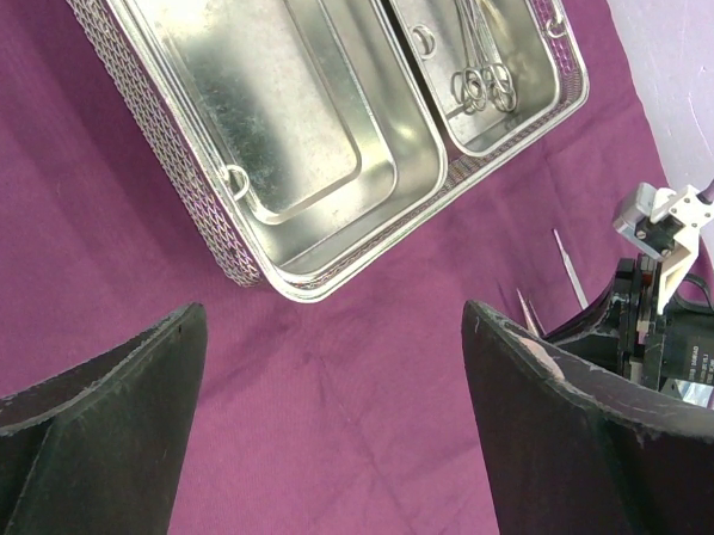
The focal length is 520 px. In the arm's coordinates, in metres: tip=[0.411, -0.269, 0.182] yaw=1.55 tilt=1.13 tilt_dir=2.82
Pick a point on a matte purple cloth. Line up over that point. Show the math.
Matte purple cloth: at (16, 248)
Going straight down, the gripper lands at: (175, 324)
Error right in the picture ≈ -0.080 m
Error up in the picture ≈ 0.035 m
Picture right, in the arm's axes = (cos(yaw), sin(yaw)) = (cos(1.55), sin(1.55)) = (0.021, 1.000)
Picture up, in the arm's axes = (-sin(yaw), cos(yaw)) = (-1.000, 0.021)
Move = error right × picture right + error up × picture up = -0.080 × (0.021, 1.000) + 0.035 × (-1.000, 0.021) = (-0.037, -0.079) m
Goal = tip + move = (0.411, -0.269) + (-0.037, -0.079) = (0.374, -0.348) m
Distance to move = √((-0.037)² + (-0.079)²) = 0.087 m
Already lined up (within 0.02 m)? 0.087 ≥ 0.02, so no
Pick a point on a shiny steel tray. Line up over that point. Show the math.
Shiny steel tray: at (258, 57)
Going straight down, the gripper lands at: (175, 324)
Error right in the picture ≈ 0.040 m
Error up in the picture ≈ 0.166 m
Picture right, in the arm's axes = (cos(yaw), sin(yaw)) = (cos(1.55), sin(1.55)) = (0.021, 1.000)
Picture up, in the arm's axes = (-sin(yaw), cos(yaw)) = (-1.000, 0.021)
Move = error right × picture right + error up × picture up = 0.040 × (0.021, 1.000) + 0.166 × (-1.000, 0.021) = (-0.165, 0.043) m
Goal = tip + move = (0.411, -0.269) + (-0.165, 0.043) = (0.246, -0.226) m
Distance to move = √((-0.165)² + 0.043²) = 0.171 m
Already lined up (within 0.02 m)? 0.171 ≥ 0.02, so no
